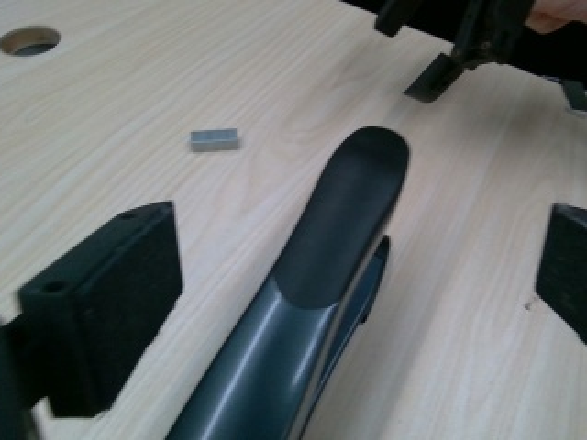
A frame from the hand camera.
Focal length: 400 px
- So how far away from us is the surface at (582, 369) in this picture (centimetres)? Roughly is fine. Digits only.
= 22
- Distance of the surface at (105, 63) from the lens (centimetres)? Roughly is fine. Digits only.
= 37
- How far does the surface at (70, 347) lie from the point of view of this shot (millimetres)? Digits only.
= 66
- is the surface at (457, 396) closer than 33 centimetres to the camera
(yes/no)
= yes
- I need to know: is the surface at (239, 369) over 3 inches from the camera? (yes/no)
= yes
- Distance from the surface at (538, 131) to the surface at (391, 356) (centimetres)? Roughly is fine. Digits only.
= 25
